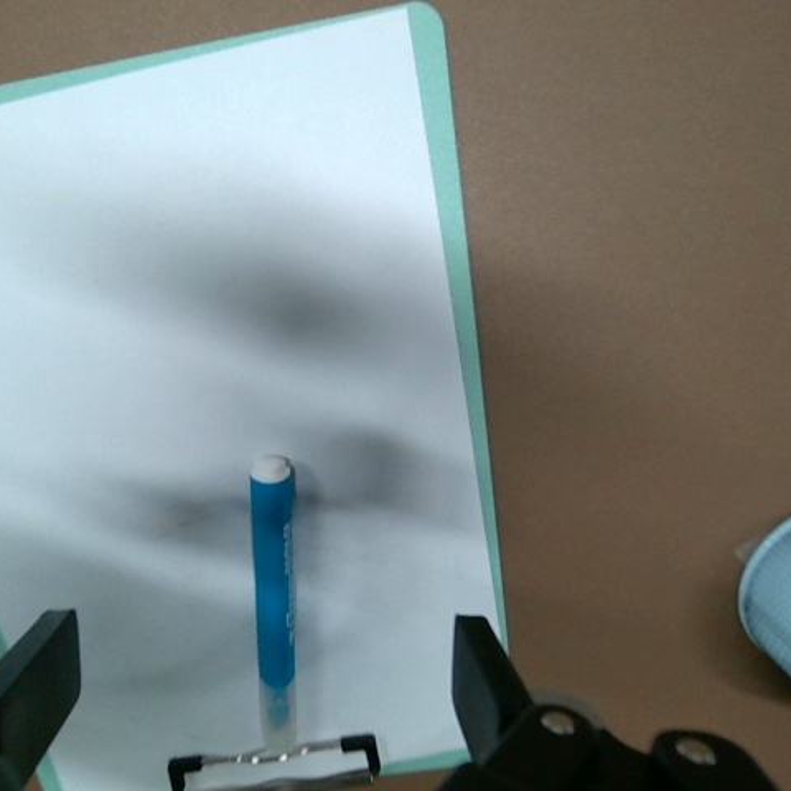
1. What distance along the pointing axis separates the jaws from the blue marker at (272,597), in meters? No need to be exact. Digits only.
0.08
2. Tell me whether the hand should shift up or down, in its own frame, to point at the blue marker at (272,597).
down
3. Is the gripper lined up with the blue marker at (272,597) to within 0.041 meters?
yes
